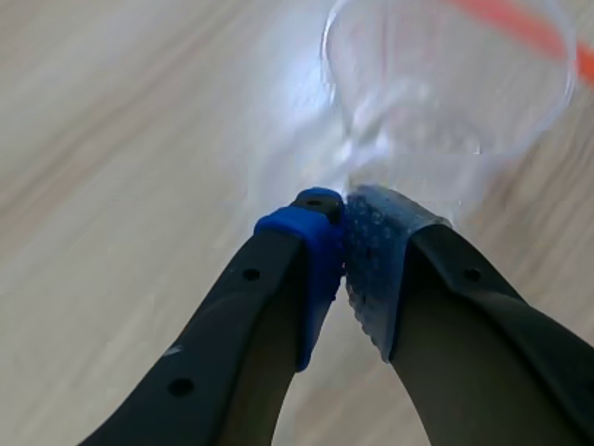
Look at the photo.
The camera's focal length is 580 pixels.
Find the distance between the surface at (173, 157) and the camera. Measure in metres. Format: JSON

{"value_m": 0.302}

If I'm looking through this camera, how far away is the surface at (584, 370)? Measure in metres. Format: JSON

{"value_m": 0.067}

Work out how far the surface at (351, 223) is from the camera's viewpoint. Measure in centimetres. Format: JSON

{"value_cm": 11.4}

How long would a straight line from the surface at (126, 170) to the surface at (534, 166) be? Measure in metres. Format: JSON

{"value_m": 0.208}

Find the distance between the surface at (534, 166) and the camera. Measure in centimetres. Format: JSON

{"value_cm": 28.4}

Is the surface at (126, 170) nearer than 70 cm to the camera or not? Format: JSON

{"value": true}

